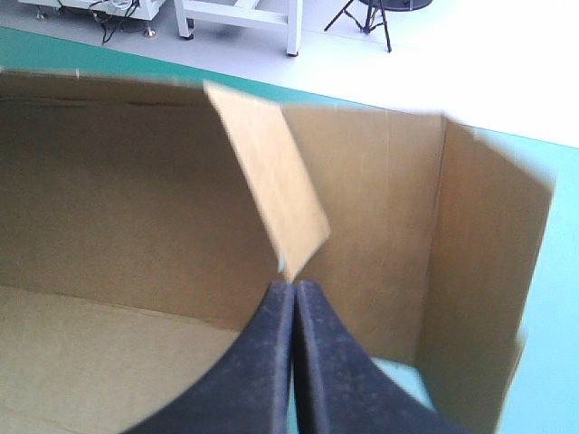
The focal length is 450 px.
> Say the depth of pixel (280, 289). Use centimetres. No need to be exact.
Maybe 11 cm.
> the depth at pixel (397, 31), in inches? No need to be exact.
Maybe 78 in.
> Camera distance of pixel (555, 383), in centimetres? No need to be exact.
Roughly 41 cm.
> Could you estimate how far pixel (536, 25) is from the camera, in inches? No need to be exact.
I'd estimate 81 in.
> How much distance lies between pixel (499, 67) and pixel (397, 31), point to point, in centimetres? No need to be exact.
Best guess: 45 cm.
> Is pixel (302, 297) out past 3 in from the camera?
yes
